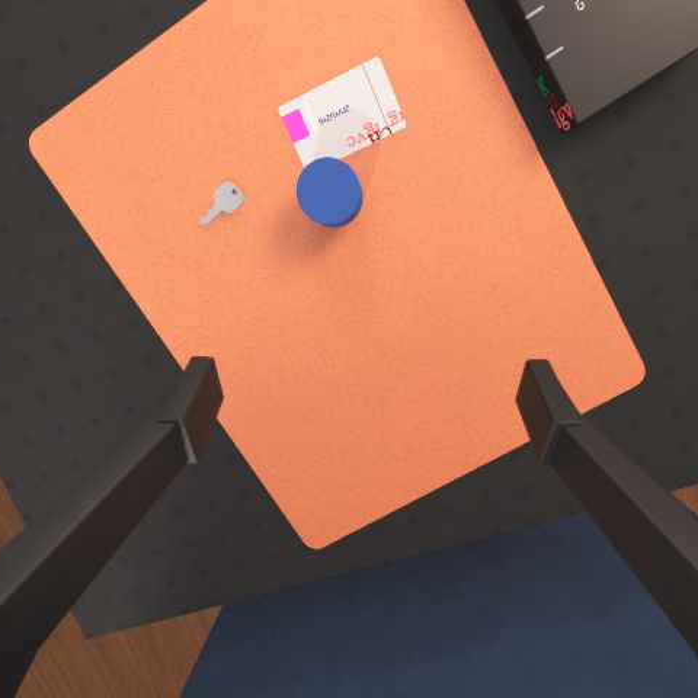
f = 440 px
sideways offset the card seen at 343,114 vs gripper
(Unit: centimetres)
2.2 left
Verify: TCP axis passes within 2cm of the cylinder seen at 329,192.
No.
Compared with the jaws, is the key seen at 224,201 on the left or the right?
left
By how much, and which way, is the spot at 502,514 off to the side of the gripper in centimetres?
12.1 right
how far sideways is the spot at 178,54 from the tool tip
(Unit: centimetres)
14.8 left
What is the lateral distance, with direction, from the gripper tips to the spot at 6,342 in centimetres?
32.3 left
